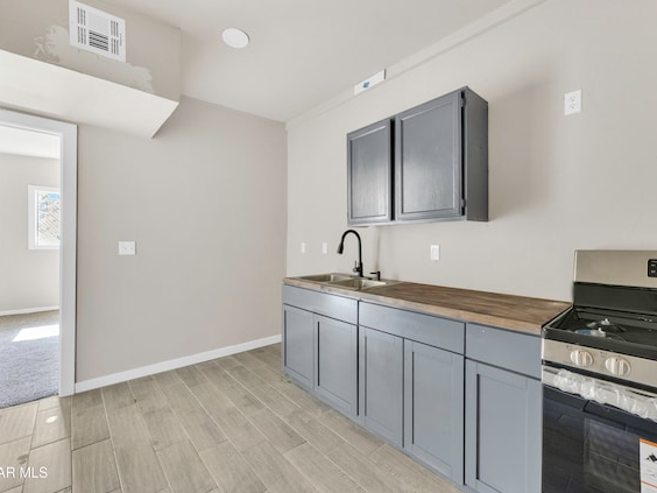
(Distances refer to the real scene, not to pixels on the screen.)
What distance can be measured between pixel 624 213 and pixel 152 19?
302 cm

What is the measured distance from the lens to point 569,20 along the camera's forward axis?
1.66 meters

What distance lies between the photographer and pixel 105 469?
1772 mm

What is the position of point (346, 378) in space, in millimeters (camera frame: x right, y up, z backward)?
(127, -907, -2132)

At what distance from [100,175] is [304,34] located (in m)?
2.08

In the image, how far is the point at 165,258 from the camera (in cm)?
311

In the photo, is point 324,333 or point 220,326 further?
point 220,326

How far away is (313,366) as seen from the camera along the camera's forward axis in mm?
2417

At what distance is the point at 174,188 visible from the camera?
3.13 m

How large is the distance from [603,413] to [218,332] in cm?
320

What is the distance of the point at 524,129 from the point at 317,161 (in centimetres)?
207

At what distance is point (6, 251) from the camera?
5.10 meters

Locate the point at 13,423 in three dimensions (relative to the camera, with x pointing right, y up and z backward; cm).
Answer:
(-217, -122, -222)

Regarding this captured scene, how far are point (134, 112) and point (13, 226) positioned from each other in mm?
4561

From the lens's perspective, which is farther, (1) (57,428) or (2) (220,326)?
(2) (220,326)

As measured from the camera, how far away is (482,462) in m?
1.41

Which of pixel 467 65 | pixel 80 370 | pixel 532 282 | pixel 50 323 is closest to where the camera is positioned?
pixel 532 282

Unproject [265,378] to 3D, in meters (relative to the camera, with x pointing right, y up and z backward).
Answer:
(-0.58, -1.20, -2.86)

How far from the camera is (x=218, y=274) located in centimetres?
341

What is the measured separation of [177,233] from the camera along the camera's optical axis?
3161 millimetres

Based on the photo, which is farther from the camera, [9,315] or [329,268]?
[9,315]

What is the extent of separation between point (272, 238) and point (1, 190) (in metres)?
4.59

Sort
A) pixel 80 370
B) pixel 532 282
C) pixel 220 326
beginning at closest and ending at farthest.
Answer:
pixel 532 282, pixel 80 370, pixel 220 326
